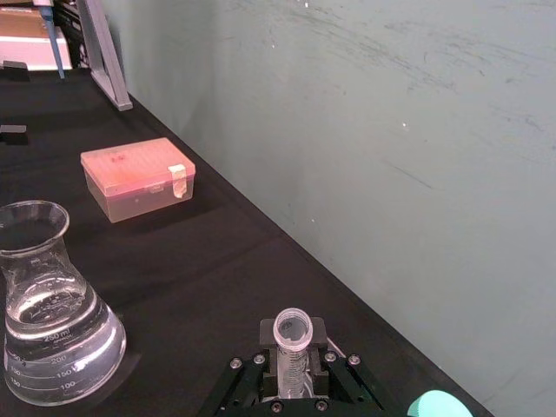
Let me know how far beyond the tube at (293, 328) the spot at (274, 46) sits along the viewing direction. Use inches.
Answer: 26.7 in.
Please report the distance between the lens and the spot at (410, 228). Use inches.
Answer: 28.6 in.
I want to know how far the spot at (117, 272) is from the camera. Use inches.
Answer: 14.3 in.
What is the distance between the tube at (293, 328) and the spot at (274, 46), measured point to point? Use inches.
Answer: 32.0 in.
How far apart are the spot at (410, 228) and the spot at (447, 176) in real space, point to point? Use inches.
Answer: 5.6 in.
I'm trying to figure out if the spot at (162, 241) or the spot at (502, 74) is closer to the camera. Which?
Answer: The spot at (162, 241).
Check whether the distance from the camera to the spot at (504, 64) is below 10 in. (Y/N)
Answer: N.
